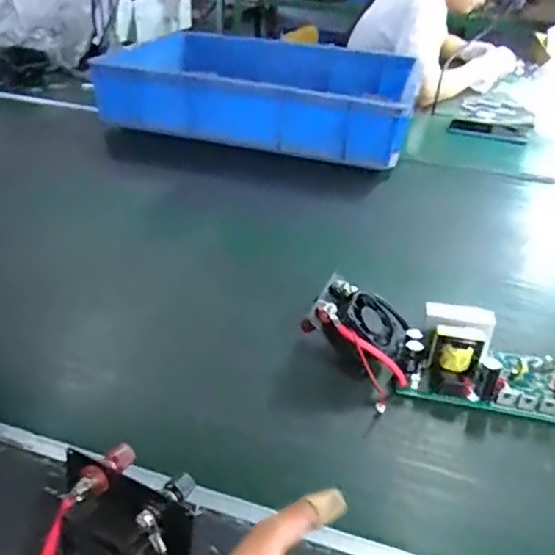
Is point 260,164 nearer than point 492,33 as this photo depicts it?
Yes

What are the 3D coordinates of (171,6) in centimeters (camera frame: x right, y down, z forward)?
(-28.9, -74.0, 157.3)

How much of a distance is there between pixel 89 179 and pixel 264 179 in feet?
1.058

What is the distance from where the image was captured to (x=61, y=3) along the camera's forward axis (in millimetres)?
1325

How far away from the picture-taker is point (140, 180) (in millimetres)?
937

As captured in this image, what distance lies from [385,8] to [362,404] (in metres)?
1.175

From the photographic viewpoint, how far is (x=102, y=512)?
0.363 meters

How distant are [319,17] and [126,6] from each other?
1.456 meters

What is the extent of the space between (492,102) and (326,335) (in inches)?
39.76

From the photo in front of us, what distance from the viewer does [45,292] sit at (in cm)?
99.0

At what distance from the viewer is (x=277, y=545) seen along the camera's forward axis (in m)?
0.271

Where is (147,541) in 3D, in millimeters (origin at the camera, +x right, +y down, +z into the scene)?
(-77, 157, 343)

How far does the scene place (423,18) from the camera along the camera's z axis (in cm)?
133.1

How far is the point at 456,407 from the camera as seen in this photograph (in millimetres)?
561

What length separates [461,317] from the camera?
0.602 meters

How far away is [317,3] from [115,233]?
2.026 meters

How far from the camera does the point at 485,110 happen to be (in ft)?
4.285

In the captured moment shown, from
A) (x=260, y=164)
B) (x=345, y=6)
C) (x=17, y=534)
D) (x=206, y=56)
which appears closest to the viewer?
(x=17, y=534)

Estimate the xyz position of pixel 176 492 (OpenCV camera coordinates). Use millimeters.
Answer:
(-64, 136, 363)

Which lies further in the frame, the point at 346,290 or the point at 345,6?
the point at 345,6

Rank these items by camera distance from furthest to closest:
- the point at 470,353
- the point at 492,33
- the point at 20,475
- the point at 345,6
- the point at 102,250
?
the point at 345,6
the point at 492,33
the point at 102,250
the point at 470,353
the point at 20,475

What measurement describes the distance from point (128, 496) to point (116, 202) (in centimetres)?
66.1
